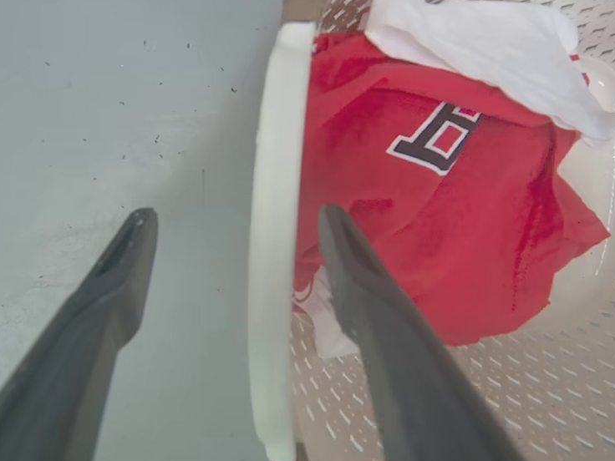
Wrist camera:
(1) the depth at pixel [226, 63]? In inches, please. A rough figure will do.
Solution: 9 in or so.
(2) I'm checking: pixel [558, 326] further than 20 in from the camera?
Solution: No
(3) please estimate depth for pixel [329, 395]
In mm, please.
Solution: Looks like 212 mm.
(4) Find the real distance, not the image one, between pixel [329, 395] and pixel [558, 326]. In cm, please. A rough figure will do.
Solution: Looks like 20 cm.
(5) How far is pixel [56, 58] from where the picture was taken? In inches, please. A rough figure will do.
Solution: Depth: 9 in.
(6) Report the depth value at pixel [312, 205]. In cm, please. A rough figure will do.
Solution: Its depth is about 17 cm.
